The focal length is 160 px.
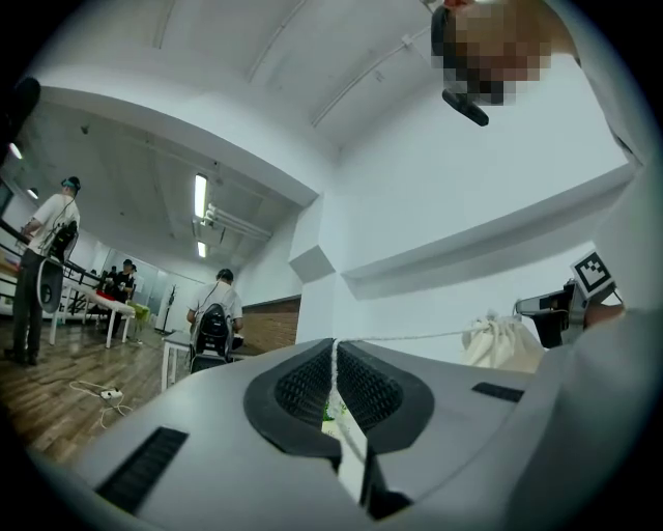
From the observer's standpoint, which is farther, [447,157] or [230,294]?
[230,294]

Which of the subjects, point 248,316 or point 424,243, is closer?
point 424,243

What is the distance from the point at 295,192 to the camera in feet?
4.16

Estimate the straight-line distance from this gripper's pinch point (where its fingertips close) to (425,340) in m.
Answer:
0.74

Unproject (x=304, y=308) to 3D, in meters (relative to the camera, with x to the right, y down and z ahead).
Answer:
(-0.210, 0.346, 1.154)

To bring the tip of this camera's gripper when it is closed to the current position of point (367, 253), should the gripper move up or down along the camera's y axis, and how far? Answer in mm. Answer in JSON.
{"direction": "up", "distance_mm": 108}

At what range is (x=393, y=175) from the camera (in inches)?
36.43

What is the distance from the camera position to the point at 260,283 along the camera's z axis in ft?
8.61

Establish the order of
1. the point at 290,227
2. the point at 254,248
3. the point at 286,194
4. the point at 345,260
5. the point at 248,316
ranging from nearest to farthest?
the point at 345,260
the point at 286,194
the point at 290,227
the point at 248,316
the point at 254,248

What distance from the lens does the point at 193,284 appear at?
14.420 feet

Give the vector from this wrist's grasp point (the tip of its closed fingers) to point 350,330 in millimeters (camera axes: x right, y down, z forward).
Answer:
(108, 359, 801)

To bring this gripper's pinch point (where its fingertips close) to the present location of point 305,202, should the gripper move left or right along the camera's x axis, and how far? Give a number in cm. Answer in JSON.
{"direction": "left", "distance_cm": 25.2}

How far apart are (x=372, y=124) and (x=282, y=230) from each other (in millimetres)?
2094

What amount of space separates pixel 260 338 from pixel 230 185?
2775 millimetres

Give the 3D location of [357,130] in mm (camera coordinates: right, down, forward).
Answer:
(314, -1595, 1531)

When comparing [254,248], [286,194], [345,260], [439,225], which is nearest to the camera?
[439,225]

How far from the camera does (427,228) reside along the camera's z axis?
636mm

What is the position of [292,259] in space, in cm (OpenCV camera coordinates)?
(-30.3, -2.6, 119.6)

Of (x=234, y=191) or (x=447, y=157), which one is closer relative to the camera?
(x=447, y=157)

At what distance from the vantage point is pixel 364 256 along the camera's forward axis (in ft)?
2.92

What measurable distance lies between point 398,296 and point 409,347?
0.28m

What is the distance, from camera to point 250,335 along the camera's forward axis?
8.726 ft

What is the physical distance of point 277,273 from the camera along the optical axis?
2.11m

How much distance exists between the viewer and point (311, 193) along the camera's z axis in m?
1.27

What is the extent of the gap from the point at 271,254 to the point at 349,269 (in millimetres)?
2100

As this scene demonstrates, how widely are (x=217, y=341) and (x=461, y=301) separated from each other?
175.4 cm

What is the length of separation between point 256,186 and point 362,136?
184.3cm
